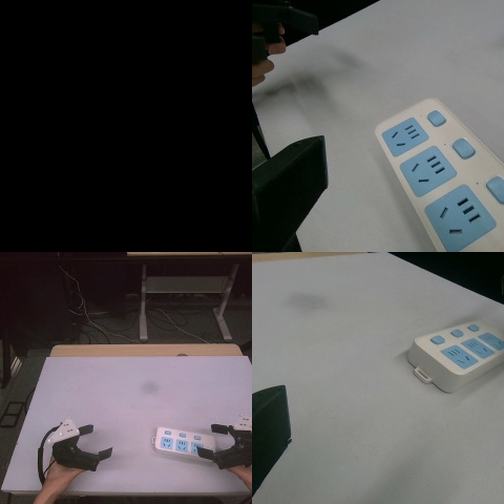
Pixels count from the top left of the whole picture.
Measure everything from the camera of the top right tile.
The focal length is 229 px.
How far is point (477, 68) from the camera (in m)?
0.29
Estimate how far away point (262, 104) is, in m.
0.37
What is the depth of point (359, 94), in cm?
31.7
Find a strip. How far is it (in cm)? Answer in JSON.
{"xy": [458, 178], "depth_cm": 16.2}
